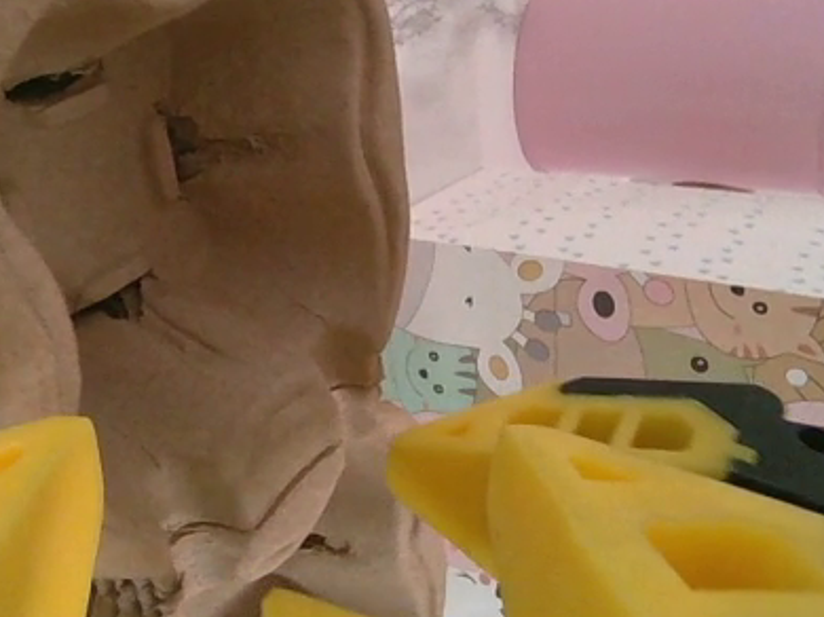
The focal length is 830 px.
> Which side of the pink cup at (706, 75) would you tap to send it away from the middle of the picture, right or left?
Left
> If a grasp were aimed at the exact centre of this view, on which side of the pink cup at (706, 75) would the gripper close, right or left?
Left
